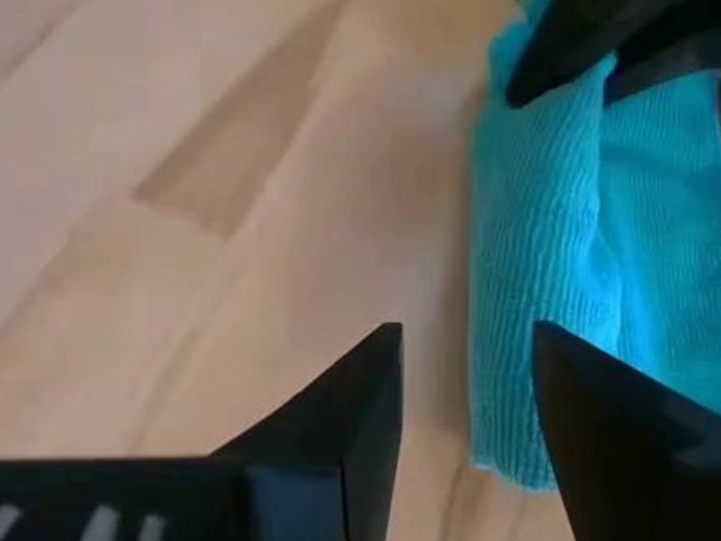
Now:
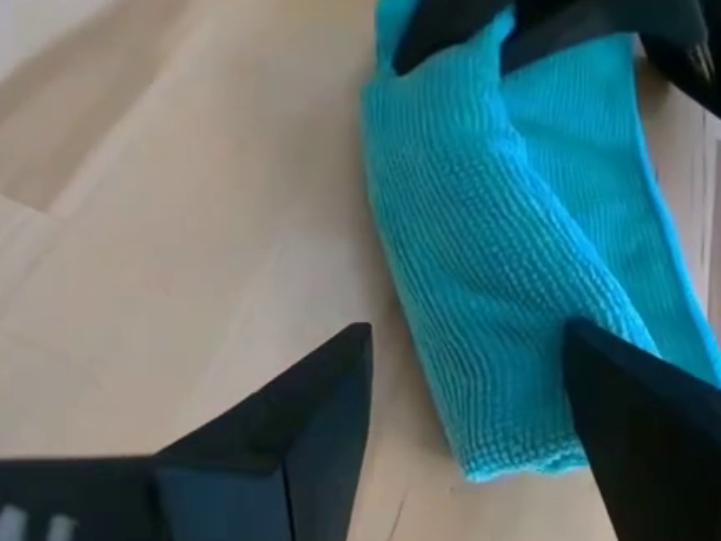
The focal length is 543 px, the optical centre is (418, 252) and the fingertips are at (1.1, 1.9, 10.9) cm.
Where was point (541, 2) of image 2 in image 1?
[643, 44]
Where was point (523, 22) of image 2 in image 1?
[625, 60]
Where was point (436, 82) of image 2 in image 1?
[542, 118]
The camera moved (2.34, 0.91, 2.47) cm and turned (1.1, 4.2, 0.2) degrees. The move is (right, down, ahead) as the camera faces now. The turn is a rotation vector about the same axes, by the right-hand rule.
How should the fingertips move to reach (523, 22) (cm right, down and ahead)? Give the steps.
In image 1: (625, 60)
Lens distortion: small
With the camera's turn undone = (625, 60) rotated by (-1.1, -4.2, -0.2) degrees = (579, 76)
Shift in x = 579 - 523 = 56 px
Pixels from centre = 579 - 418 = 161 px
Depth = (focal length × move right - pixels from centre × move ahead) / shift = (543 × 2.34 - 161 × 2.47) / 56 = (1270.62 - 397.67) / 56 = 872.95 / 56 = 15.6 cm
Right of the camera = (x - centre x) × depth / focal length = (523 - 418) × 15.6 / 543 = 3.0 cm
Down from the camera = (y - centre y) × depth / focal length = (22 - 252) × 15.6 / 543 = -6.6 cm
Offset = (right, down, depth) - fingertips = (3.0, -6.6, 15.6) - (1.1, 1.9, 10.9) = (1.9, -8.5, 4.7) cm
Is that point where the fingertips would close? no
